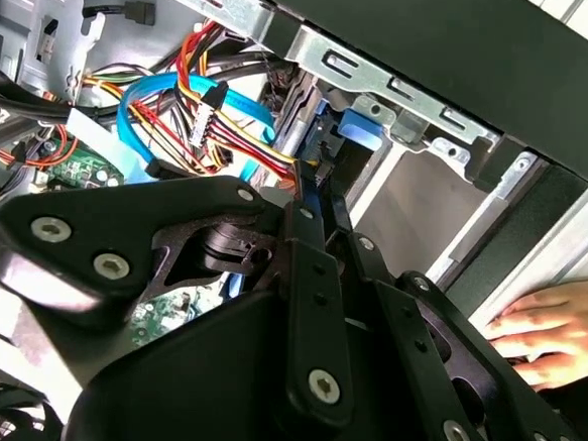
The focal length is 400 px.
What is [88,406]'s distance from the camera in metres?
0.055

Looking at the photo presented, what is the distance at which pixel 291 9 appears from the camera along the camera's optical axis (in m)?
0.121

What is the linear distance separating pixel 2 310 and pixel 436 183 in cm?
22.0

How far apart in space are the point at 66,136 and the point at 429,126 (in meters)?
0.244

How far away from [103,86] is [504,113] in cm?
21.1

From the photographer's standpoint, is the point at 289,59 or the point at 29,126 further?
the point at 29,126

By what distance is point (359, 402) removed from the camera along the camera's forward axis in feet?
0.244

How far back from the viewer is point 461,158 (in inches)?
6.29

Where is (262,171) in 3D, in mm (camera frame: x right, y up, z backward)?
(-17, 27, -219)

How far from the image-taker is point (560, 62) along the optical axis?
0.130 meters

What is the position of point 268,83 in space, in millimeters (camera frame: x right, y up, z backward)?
(-17, 92, -266)

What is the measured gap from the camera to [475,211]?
0.532 feet

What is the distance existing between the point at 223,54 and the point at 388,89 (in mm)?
119

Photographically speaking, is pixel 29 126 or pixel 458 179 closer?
pixel 458 179

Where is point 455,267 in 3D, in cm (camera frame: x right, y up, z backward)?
(6.8, -2.0, -17.0)

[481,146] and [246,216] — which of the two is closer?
[246,216]

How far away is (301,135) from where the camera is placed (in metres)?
0.165

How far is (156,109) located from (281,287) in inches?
7.55

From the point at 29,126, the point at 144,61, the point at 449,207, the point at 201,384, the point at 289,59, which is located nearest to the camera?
the point at 201,384

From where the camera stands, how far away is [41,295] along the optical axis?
0.214 ft

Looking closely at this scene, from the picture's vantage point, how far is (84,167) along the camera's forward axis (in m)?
0.303

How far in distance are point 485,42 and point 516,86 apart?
19mm

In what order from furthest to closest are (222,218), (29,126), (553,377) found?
(553,377) → (29,126) → (222,218)
